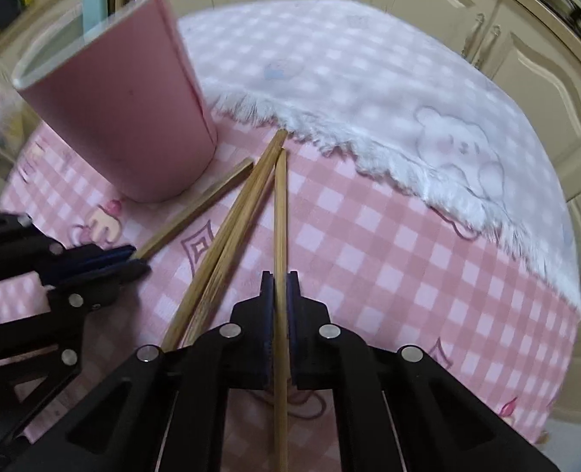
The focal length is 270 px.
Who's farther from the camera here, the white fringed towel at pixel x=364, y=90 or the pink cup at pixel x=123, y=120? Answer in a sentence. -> The white fringed towel is more distant.
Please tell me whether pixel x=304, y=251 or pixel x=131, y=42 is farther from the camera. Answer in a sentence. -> Pixel x=304, y=251, it's more distant.
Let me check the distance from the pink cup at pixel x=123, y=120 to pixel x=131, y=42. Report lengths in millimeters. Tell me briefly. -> Around 34mm, point to point.
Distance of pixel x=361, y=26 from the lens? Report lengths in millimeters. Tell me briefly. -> Looks like 192mm.
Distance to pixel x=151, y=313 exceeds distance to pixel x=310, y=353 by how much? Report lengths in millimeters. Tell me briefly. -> 55mm behind.
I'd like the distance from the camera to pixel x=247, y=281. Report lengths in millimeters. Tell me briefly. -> Approximately 136mm.
